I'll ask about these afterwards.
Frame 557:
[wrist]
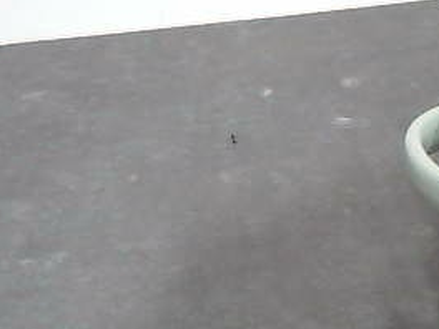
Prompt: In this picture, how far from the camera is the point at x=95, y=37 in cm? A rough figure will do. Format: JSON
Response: {"answer_cm": 77}

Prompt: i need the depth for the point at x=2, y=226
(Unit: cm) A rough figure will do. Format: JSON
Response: {"answer_cm": 46}

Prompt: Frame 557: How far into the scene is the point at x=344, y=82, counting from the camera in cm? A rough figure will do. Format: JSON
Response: {"answer_cm": 59}

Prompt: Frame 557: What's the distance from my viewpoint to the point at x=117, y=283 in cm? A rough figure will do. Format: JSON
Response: {"answer_cm": 38}

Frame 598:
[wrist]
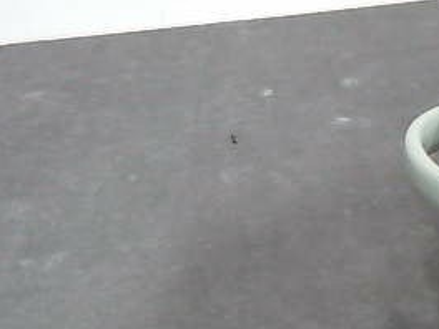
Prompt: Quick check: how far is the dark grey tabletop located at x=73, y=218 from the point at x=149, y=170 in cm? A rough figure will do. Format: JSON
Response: {"answer_cm": 6}

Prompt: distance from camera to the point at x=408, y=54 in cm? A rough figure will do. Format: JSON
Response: {"answer_cm": 62}

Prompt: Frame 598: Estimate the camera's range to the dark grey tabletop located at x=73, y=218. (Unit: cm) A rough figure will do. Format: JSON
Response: {"answer_cm": 45}

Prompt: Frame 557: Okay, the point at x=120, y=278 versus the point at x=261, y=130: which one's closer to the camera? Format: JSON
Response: {"answer": "point at x=120, y=278"}

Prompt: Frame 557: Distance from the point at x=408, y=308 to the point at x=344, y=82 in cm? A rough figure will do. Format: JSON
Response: {"answer_cm": 29}

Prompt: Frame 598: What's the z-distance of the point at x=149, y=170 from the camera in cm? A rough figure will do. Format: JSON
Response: {"answer_cm": 50}

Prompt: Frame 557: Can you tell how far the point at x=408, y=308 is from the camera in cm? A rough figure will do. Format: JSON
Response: {"answer_cm": 33}

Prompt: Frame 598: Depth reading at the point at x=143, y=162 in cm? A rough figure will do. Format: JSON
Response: {"answer_cm": 51}

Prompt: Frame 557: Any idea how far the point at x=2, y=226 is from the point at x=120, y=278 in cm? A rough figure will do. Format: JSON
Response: {"answer_cm": 10}

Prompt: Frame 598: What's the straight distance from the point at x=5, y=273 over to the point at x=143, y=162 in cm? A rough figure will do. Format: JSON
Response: {"answer_cm": 13}

